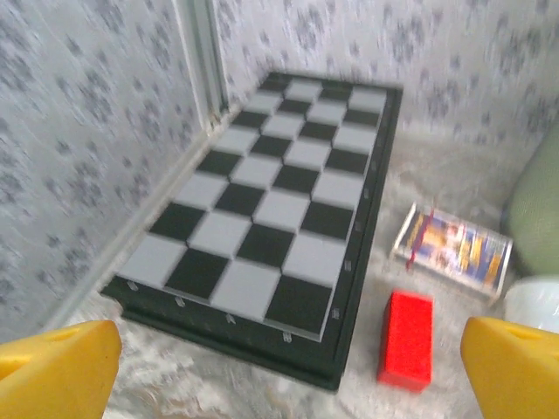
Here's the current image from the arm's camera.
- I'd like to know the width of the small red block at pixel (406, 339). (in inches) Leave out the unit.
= 1.3
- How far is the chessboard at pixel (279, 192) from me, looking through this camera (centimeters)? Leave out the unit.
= 31.1
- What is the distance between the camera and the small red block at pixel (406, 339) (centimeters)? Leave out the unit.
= 23.1
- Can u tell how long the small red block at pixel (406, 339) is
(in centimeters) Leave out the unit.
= 6.5
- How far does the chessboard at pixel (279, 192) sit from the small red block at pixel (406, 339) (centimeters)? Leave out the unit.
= 15.7
